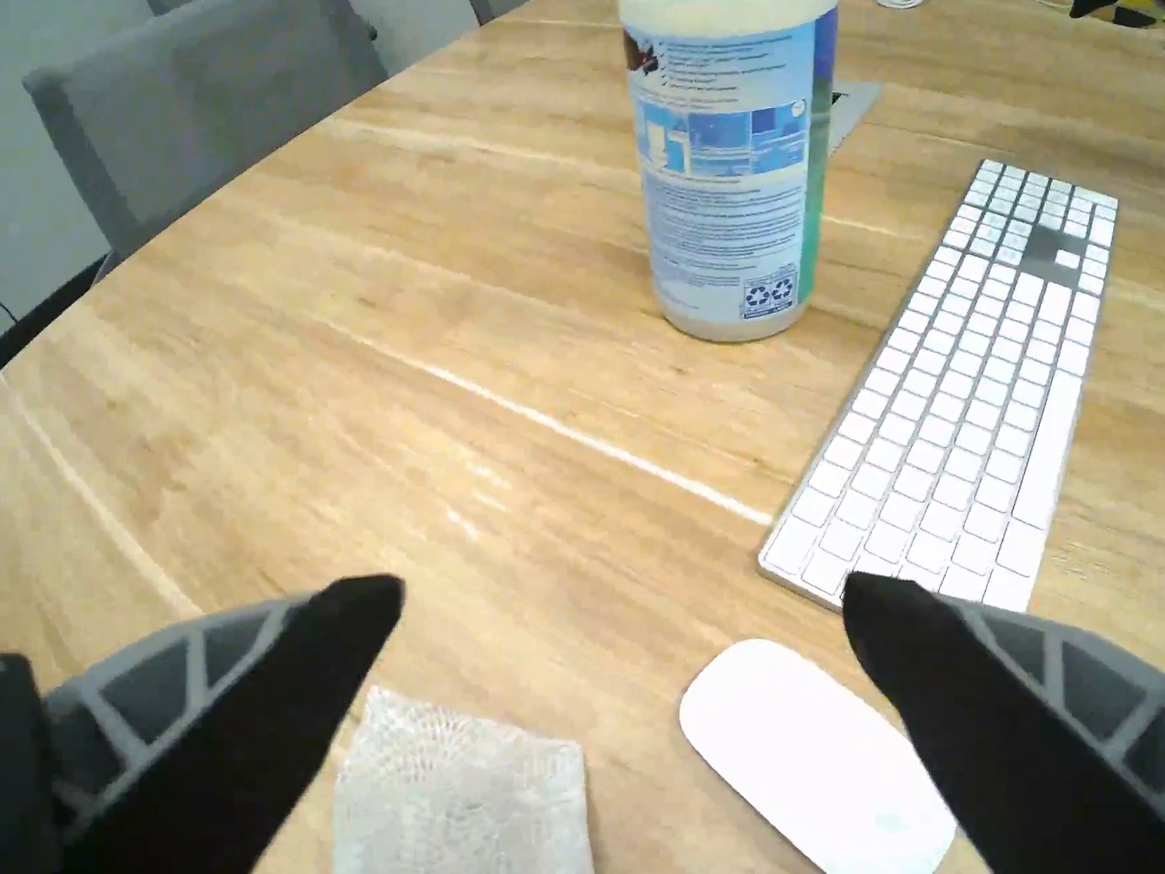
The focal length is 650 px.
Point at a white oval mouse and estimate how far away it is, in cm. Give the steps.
Location: (795, 742)
Endpoints: (712, 661), (934, 870)
Apparent size = sqrt((934 - 712)^2 + (870 - 661)^2) = 305 px
Real size ≈ 11.2 cm
Distance = focal length * real size / apparent size = 650 * 11.2 / 305 = 23.9 cm
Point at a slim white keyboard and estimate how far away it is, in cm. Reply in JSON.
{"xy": [932, 482], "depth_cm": 31.5}
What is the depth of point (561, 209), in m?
0.543
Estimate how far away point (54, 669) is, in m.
0.307
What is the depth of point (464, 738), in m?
0.269
